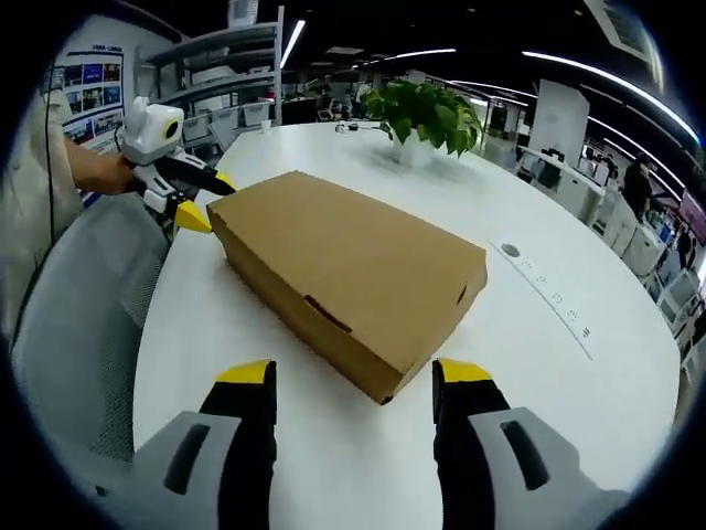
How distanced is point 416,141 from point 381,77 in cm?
673.8

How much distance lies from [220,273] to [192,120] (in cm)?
236.9

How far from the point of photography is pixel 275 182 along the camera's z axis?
0.299 meters

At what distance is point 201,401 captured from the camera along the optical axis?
15.7cm

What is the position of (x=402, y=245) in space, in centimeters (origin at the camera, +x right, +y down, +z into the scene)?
(4.0, -1.3, 19.3)

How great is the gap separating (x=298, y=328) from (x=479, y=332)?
0.199 m

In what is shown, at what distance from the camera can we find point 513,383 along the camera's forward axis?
0.179 meters

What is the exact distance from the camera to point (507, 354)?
0.677ft

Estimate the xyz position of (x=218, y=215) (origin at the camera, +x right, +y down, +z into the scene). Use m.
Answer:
(-0.156, -0.052, 0.233)

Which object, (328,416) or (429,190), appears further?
(429,190)

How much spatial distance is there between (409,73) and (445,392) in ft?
24.025

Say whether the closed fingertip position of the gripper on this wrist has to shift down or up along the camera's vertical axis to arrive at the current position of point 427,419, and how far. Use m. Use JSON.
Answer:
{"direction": "down", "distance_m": 0.083}

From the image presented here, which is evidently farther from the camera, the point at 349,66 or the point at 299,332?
the point at 349,66

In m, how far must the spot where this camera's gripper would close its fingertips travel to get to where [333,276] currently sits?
0.064

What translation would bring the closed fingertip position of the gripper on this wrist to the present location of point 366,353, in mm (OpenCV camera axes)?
(-4, -1, 1)

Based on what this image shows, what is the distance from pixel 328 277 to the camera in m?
0.165

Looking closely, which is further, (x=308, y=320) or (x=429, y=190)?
(x=429, y=190)

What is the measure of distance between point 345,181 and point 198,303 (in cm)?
42.7

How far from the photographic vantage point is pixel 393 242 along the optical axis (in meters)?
0.196

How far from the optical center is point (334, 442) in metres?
0.147

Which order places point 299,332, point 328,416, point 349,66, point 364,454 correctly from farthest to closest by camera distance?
point 349,66
point 299,332
point 328,416
point 364,454

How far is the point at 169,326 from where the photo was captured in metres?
0.214

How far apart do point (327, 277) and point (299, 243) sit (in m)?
0.049

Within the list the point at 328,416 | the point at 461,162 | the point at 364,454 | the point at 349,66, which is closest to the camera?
the point at 364,454

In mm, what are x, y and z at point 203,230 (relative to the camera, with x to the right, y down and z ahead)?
(-166, -34, 216)

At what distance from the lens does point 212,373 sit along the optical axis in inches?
7.15

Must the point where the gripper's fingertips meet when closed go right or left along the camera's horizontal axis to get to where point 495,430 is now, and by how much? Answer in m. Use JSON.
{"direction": "right", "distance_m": 0.027}
